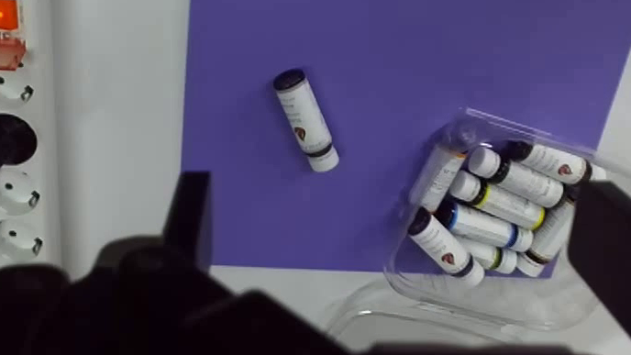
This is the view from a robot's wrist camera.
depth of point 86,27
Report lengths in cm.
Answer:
Around 45.3 centimetres
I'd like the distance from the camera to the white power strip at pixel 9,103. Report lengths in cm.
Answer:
Around 43.8 centimetres
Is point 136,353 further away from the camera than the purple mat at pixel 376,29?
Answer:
No
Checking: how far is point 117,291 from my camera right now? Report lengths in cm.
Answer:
Around 11.0 centimetres
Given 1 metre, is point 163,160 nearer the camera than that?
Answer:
Yes
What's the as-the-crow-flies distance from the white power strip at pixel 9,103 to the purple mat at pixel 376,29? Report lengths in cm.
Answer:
Around 25.9 centimetres
